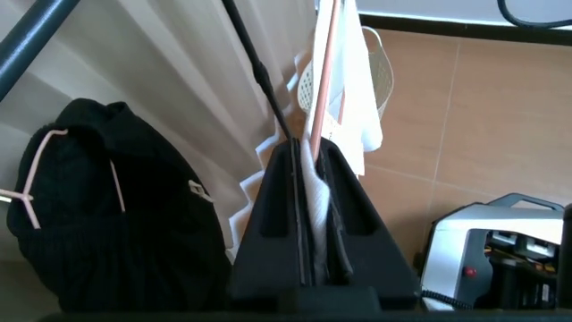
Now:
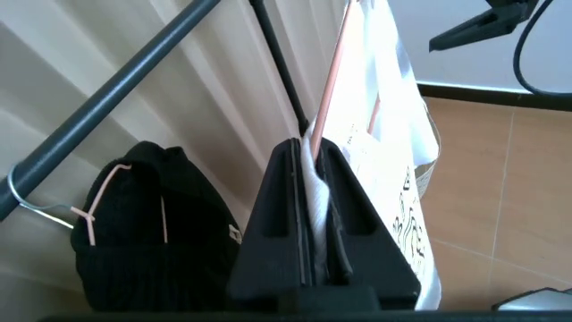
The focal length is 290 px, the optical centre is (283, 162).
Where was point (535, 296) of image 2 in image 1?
[466, 210]
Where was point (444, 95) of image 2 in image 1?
[392, 26]
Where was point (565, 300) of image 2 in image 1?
[488, 210]
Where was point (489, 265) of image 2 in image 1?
[431, 188]
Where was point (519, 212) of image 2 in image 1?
[458, 139]
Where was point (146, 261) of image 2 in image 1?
[104, 234]
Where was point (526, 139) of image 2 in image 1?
[469, 70]
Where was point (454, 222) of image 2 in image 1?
[403, 152]
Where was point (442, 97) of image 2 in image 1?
[390, 29]
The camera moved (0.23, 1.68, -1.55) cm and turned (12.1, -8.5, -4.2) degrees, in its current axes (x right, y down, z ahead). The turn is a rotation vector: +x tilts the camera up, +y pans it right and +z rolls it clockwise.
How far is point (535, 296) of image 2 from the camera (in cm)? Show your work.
Same point in image 1: (466, 210)
Lens distortion: small
With the camera's turn undone = (466, 210) rotated by (-12.1, 8.5, 4.2) degrees = (542, 305)
Parallax in y = 305 - 296 = 9 px, too small to triangulate
Depth ≈ 80.4 cm
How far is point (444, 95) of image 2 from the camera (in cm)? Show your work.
Same point in image 1: (392, 26)
Lens distortion: small
With the camera's turn undone = (392, 26) rotated by (-12.1, 8.5, 4.2) degrees = (442, 98)
Parallax in y = 98 - 95 = 3 px, too small to triangulate
Depth ≈ 153.5 cm
